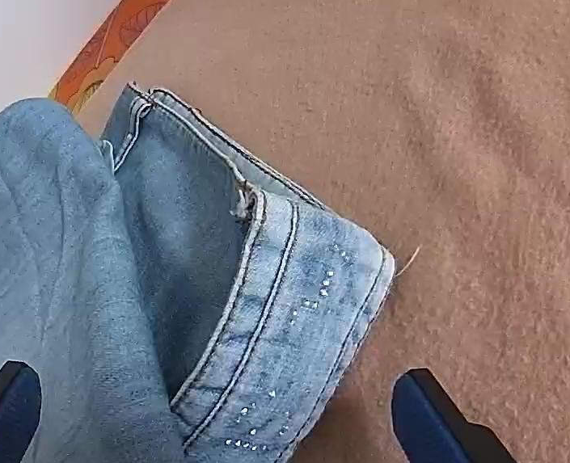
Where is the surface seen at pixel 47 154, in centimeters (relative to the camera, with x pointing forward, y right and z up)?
(20.2, -10.4, 3.5)

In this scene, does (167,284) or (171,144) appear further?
(171,144)

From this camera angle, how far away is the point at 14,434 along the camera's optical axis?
86 mm

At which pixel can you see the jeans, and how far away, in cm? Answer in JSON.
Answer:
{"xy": [63, 373], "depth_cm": 15.0}

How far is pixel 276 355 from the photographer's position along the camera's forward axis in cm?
12.0

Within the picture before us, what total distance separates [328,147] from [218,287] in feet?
0.22

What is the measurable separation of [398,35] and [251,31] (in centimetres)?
8.3

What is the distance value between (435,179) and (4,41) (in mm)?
353

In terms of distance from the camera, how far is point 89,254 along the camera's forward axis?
0.531ft

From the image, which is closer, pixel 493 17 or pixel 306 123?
pixel 493 17

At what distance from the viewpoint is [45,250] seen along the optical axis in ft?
0.63

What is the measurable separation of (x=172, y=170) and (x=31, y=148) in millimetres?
72

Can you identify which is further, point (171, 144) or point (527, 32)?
point (171, 144)

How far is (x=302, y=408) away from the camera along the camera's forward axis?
0.420 ft

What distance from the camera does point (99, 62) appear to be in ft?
1.12

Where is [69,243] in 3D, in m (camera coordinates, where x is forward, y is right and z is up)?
(0.182, -0.083, -0.005)

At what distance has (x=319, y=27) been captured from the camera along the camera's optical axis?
206 mm

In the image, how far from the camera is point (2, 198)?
0.21 metres
